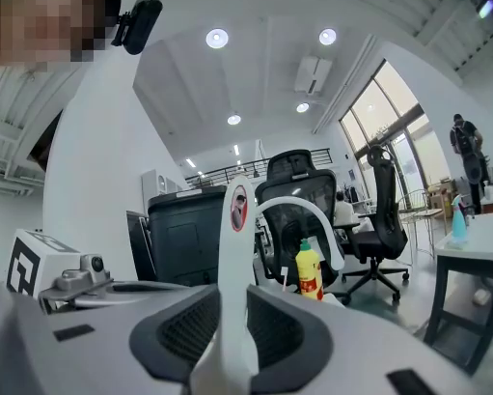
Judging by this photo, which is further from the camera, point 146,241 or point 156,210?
point 146,241

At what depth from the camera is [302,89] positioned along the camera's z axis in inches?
172.92

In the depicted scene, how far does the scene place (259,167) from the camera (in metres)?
6.048

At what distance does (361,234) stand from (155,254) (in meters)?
1.527

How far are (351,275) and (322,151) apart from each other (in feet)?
19.242

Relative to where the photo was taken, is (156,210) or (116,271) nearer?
(116,271)

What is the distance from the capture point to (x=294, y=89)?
440.3cm

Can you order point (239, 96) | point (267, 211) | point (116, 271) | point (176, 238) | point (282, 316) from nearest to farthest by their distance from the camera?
point (282, 316) < point (116, 271) < point (176, 238) < point (267, 211) < point (239, 96)

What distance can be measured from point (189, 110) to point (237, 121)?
70.72 inches

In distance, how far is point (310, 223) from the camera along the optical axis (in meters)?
0.846

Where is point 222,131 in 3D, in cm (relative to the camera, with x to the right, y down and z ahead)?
(-93.8, -268.9, 563.7)

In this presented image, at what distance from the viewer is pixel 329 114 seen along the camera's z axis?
500.6 cm

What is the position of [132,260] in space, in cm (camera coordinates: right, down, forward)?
(-45.8, 24.2, 45.3)

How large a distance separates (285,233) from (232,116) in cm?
540.0

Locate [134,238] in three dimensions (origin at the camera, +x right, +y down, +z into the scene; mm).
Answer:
(-760, 258, 806)

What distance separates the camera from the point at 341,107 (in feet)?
15.192

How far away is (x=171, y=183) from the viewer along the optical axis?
2.396 meters

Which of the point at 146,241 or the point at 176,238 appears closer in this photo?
the point at 176,238

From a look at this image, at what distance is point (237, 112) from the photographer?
5128 mm

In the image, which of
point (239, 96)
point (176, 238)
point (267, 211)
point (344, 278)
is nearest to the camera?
point (176, 238)

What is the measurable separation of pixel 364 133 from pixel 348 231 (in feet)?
17.771

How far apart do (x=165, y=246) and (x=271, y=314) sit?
2.463ft

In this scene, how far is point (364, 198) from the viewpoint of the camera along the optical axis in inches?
185.22
